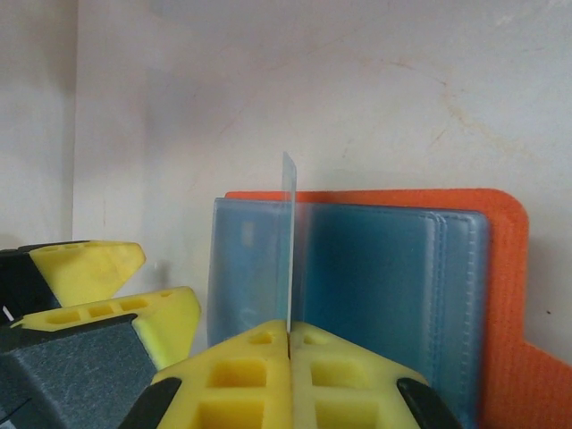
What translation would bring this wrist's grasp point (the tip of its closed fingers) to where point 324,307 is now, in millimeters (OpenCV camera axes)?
(13, -2, 26)

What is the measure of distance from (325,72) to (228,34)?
88 mm

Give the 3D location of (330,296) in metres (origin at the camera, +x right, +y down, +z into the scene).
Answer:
(0.015, 0.028, 0.118)

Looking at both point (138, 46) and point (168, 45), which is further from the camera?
point (138, 46)

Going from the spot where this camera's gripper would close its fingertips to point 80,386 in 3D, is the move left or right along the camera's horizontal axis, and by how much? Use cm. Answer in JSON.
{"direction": "left", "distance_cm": 6.7}

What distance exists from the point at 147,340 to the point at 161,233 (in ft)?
0.48

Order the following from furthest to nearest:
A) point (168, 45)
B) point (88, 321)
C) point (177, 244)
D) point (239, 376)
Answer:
1. point (168, 45)
2. point (177, 244)
3. point (88, 321)
4. point (239, 376)

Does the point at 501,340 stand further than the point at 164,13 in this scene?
No

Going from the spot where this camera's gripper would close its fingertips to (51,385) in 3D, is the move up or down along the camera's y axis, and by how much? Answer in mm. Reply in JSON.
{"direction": "down", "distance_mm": 19}

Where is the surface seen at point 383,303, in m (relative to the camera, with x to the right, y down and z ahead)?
(0.029, 0.026, 0.102)

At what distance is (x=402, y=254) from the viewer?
98 mm

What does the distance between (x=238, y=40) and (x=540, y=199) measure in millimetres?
162

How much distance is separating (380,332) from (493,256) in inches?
1.49

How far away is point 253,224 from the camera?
0.504 ft

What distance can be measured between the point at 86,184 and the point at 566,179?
52.2 cm

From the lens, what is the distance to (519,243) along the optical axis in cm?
8.1

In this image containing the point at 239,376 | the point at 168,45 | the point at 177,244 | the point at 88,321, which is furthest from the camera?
the point at 168,45

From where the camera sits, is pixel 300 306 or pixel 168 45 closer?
pixel 300 306

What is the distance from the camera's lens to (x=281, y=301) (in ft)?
0.46

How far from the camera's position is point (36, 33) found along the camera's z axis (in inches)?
22.10

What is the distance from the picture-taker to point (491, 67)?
0.09 m

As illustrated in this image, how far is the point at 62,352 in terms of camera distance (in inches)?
4.30

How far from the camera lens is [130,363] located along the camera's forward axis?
122 millimetres

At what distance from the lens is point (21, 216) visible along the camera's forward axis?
1.794 feet

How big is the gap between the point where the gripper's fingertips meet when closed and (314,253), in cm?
3.9

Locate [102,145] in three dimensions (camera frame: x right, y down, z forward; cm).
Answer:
(-21.5, -8.2, 41.2)

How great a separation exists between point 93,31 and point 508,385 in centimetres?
57.8
